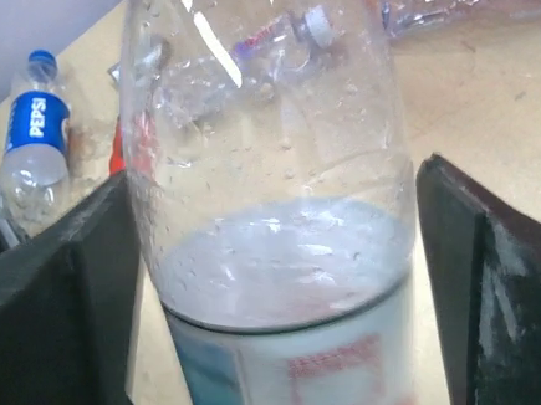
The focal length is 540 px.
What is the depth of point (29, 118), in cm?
50.8
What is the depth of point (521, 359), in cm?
8.1
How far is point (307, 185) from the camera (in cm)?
10.9
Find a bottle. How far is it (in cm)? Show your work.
Position in the image: (32, 173)
Edges: (6, 142), (66, 142)
Apparent span = 66 − 6 = 60 px
Actual span ≈ 5.3 cm
Distance = focal length × actual span ÷ apparent span = 540 × 5.3 ÷ 60 = 47.7 cm
